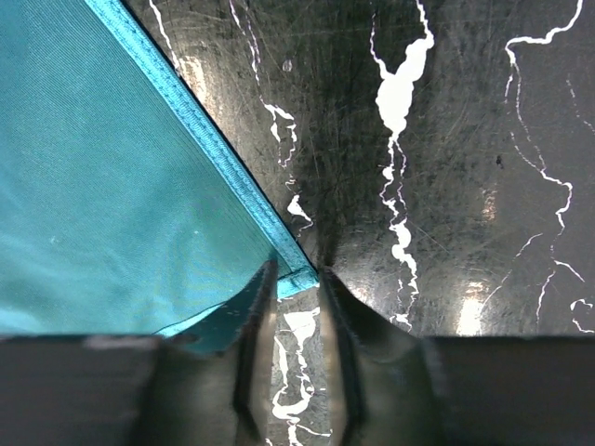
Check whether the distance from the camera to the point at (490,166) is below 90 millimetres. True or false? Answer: False
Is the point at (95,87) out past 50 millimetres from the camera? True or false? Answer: True
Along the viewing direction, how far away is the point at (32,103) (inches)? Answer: Maybe 4.8 inches.
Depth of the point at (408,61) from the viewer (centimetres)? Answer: 10.5 centimetres or so.
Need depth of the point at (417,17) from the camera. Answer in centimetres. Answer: The camera is 9.8 centimetres from the point at (417,17).
